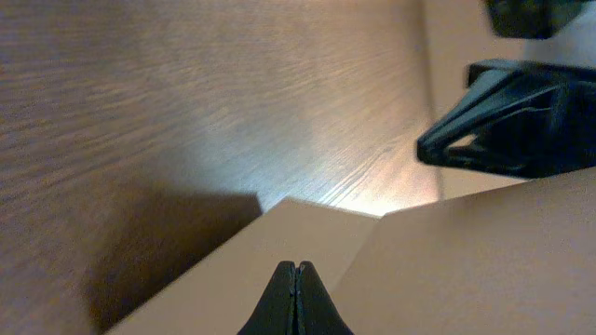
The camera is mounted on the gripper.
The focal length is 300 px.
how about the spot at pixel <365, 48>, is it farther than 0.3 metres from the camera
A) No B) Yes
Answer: B
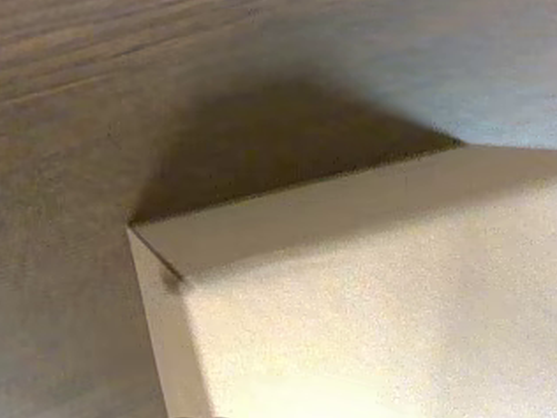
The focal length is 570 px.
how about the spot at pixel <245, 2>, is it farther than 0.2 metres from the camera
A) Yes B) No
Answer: A
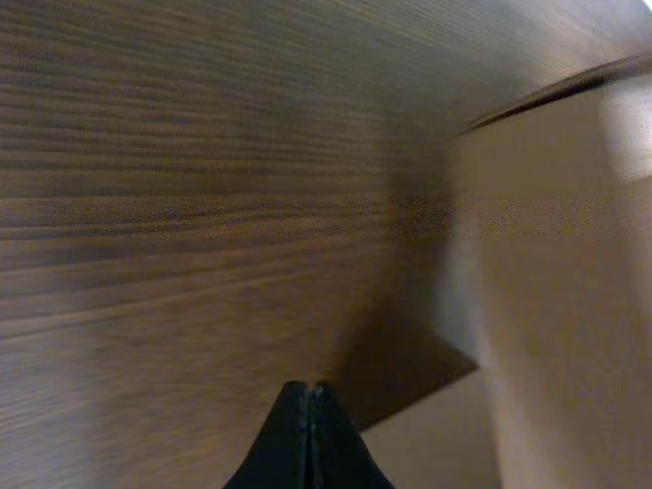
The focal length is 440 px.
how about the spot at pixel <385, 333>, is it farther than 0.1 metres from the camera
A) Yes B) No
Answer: A
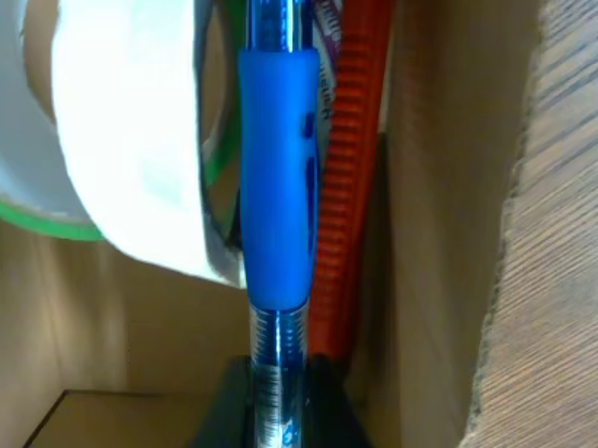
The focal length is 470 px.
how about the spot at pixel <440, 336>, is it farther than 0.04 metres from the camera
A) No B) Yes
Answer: B
